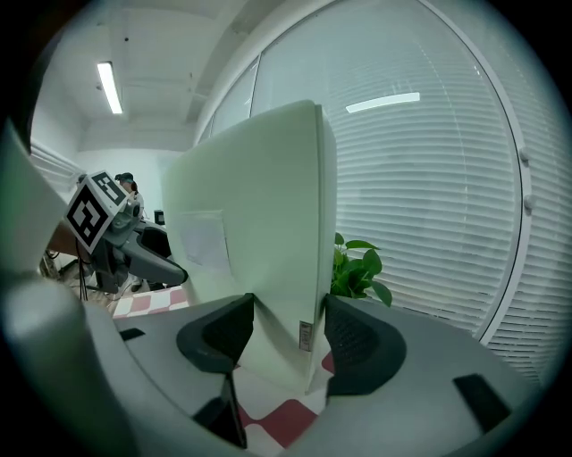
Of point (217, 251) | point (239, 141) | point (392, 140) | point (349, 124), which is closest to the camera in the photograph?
point (239, 141)

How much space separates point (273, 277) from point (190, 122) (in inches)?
179.69

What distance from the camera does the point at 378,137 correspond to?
0.984 feet

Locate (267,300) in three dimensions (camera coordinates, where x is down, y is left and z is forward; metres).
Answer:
(0.059, 0.016, 0.102)

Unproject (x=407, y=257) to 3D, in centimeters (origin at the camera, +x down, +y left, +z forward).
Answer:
(7.7, -31.5, 27.9)

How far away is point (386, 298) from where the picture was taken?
0.600 ft

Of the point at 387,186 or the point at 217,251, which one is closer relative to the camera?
the point at 217,251

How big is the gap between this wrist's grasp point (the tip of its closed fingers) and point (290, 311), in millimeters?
19

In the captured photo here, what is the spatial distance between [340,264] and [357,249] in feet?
0.233

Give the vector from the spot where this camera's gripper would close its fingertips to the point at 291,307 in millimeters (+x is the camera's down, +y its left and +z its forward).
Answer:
(9, -11, -10)

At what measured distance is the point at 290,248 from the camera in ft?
0.297

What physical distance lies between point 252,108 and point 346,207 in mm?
902

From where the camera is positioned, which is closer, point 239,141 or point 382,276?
point 239,141

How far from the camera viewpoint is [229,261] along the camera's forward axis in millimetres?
109

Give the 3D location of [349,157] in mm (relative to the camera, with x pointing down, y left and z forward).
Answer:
(-218, -194, 369)

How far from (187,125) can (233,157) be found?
4.444m

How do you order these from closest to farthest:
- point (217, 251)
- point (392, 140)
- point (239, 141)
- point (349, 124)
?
point (239, 141) → point (217, 251) → point (392, 140) → point (349, 124)

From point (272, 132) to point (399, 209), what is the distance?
1.210 ft

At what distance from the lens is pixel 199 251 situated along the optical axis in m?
0.123

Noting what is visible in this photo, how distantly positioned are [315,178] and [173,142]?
4263 millimetres

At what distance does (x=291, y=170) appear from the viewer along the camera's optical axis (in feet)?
0.262

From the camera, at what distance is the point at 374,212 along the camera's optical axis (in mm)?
339

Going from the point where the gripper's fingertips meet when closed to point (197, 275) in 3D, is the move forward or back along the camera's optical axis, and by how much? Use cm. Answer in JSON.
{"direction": "forward", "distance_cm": 2.5}

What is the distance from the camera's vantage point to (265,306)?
0.103 metres

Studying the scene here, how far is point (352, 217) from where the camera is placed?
385 millimetres

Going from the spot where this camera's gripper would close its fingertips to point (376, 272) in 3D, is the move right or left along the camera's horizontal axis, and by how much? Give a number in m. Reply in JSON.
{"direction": "right", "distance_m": 0.206}

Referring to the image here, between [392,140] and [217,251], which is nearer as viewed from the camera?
[217,251]
